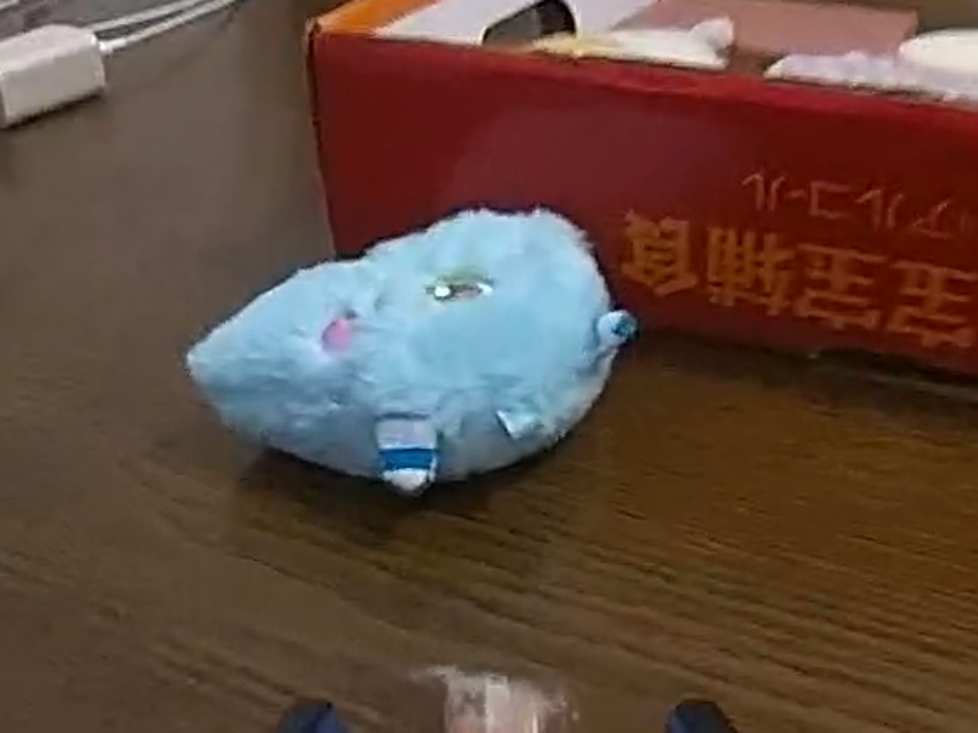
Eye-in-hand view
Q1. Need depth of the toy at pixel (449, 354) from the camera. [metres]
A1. about 0.243 m

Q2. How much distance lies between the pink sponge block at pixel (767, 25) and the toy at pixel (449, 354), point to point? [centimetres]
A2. about 25.6 cm

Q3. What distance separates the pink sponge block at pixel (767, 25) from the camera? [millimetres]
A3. about 438 mm

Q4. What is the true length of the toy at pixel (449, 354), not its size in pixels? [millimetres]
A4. about 82 mm

